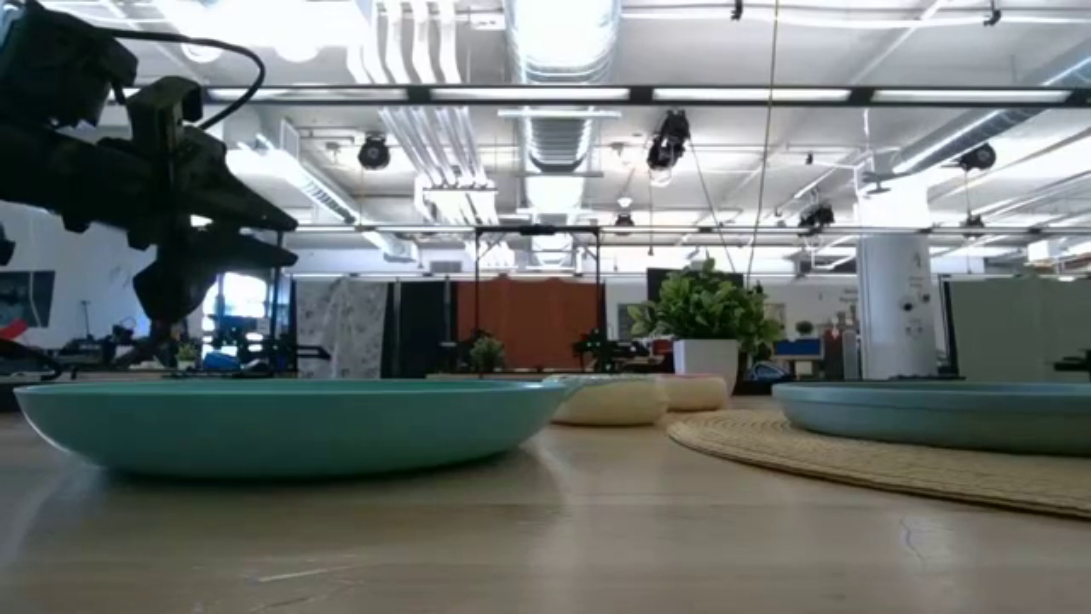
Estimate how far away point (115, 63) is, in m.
0.403
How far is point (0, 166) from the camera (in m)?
0.364
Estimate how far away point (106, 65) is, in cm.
39.7
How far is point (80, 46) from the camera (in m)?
0.382
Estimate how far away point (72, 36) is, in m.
0.379
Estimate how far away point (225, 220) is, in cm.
38.7
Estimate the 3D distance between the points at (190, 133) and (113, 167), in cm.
7.3
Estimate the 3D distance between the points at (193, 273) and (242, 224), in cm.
6.1
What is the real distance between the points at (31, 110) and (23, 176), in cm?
6.3
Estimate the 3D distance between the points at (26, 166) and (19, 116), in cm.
4.5
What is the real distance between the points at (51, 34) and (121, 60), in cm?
4.0
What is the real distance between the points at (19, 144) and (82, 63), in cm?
6.9
